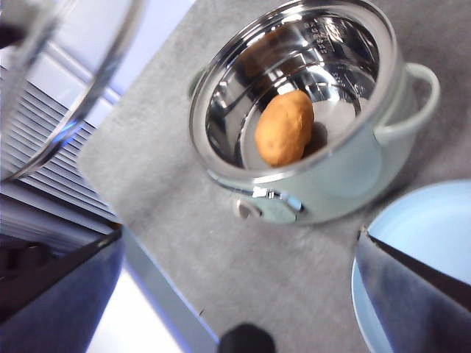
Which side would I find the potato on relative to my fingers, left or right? right
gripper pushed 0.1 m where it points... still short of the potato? yes
